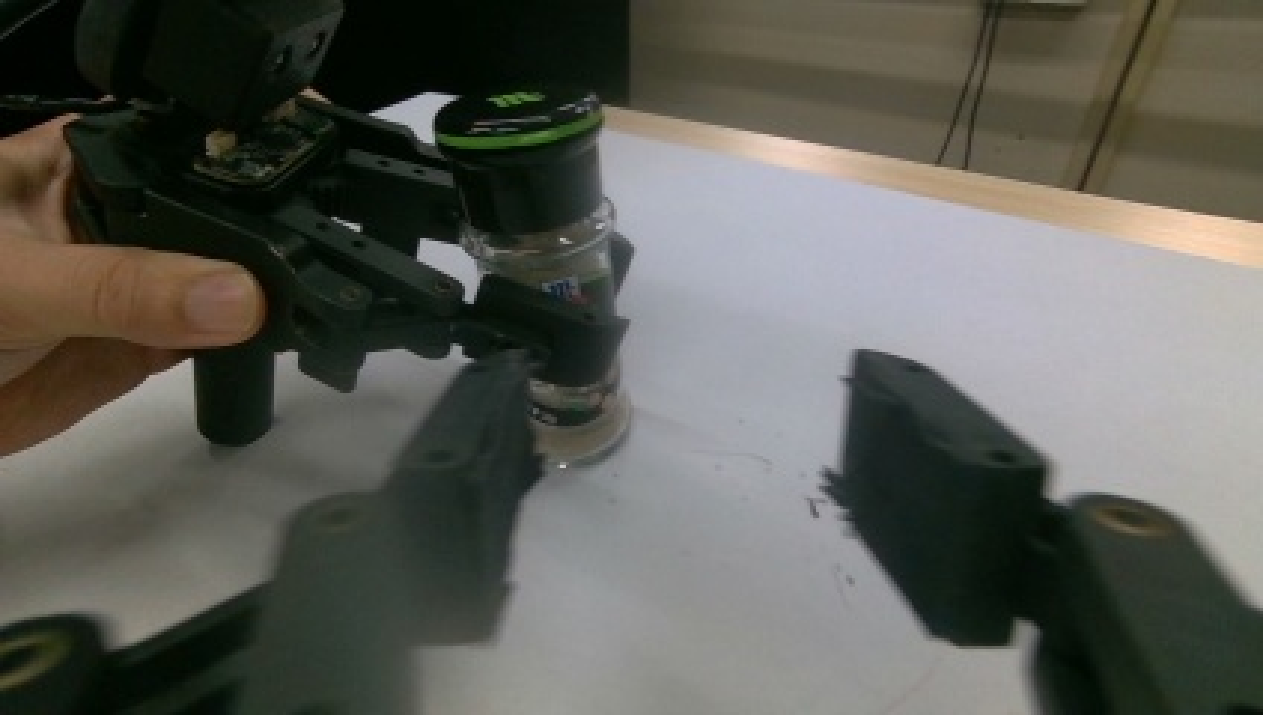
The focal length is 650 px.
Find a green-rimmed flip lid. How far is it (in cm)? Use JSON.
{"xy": [513, 138], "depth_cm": 14.8}
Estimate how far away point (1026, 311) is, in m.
0.258
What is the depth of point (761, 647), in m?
0.155
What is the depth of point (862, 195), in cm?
35.1
